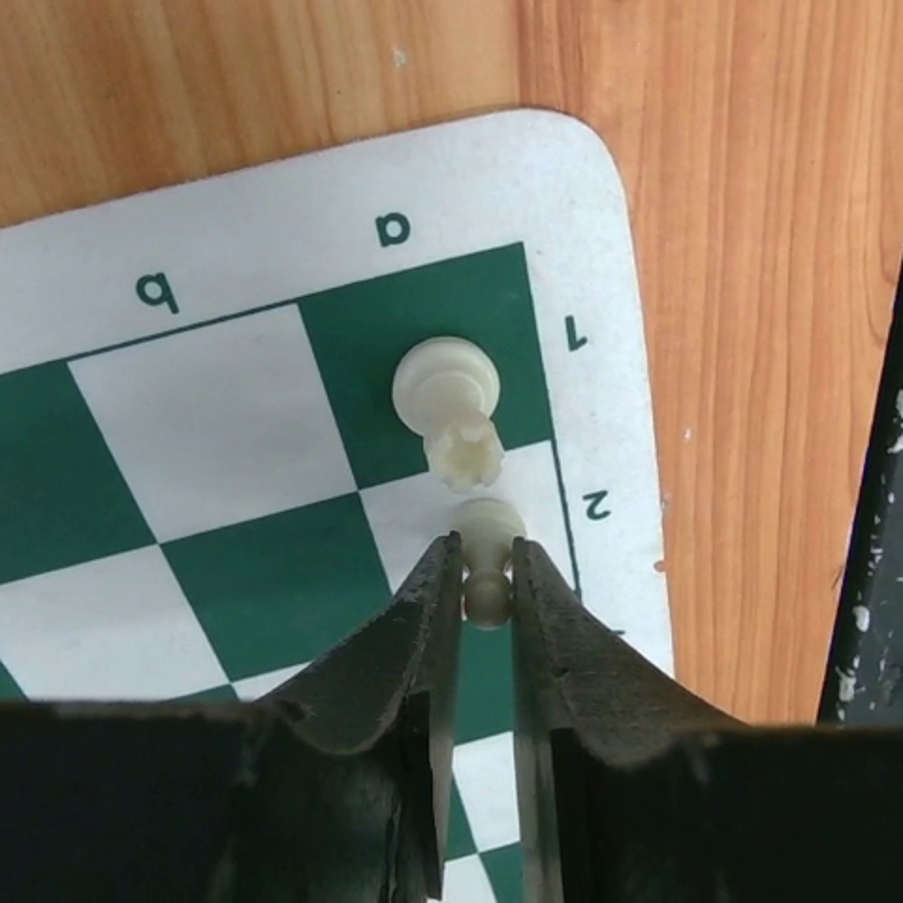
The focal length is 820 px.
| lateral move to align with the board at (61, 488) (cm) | left 7.2 |
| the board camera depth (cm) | 13.7 |
